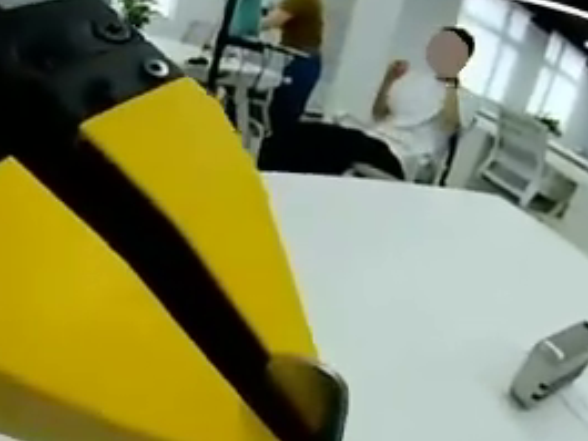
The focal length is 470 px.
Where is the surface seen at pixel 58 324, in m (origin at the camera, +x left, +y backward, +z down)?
(0.020, -0.035, 0.008)

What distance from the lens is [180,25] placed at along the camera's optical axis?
3814mm

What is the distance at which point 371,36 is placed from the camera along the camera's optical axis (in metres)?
3.399

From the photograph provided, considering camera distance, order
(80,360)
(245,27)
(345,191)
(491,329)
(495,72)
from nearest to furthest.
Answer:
(80,360), (491,329), (345,191), (245,27), (495,72)

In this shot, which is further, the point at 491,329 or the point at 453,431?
the point at 491,329

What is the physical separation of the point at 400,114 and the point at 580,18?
408.2 cm

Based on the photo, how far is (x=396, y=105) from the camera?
2103mm

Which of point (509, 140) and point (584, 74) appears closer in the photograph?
point (509, 140)

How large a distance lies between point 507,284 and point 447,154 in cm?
158.7

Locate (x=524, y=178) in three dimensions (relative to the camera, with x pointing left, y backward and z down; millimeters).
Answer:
(-1313, -2460, -285)

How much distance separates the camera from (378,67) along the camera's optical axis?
337.2 cm

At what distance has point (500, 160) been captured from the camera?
8.551ft

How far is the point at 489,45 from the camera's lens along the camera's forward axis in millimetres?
4635

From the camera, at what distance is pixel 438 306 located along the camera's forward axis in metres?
0.493

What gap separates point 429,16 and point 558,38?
2.833m

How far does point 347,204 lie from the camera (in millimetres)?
705

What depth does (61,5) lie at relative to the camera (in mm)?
55

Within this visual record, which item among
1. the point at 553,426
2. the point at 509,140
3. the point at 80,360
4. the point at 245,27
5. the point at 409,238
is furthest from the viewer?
the point at 509,140

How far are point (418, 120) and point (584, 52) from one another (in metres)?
4.854

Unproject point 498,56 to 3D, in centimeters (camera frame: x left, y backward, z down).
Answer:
(-226.9, -473.3, -193.6)

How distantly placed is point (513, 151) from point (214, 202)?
2.819m

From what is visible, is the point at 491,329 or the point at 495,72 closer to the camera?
the point at 491,329

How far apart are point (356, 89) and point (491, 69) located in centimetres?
223.1
